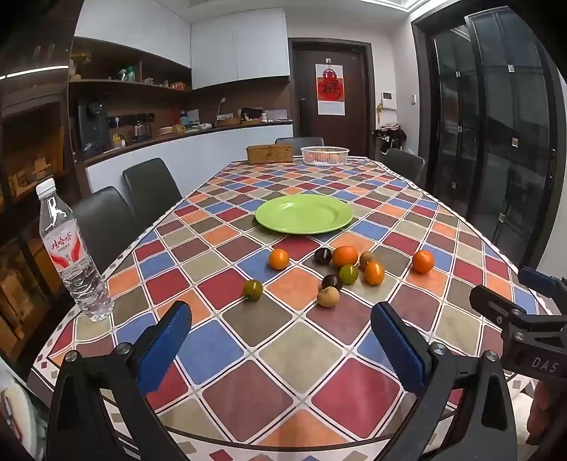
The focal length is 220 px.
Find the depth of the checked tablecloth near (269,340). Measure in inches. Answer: Roughly 8.8 in from the viewpoint.
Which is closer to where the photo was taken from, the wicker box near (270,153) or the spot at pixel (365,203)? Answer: Should be the spot at pixel (365,203).
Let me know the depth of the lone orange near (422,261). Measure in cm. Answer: Close to 28.4 cm.
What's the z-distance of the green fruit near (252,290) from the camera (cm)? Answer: I'd estimate 27.1 cm.
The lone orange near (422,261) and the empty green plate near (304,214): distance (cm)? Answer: That's roughly 28.7 cm.
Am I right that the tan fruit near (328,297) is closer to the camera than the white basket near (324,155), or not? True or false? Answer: True
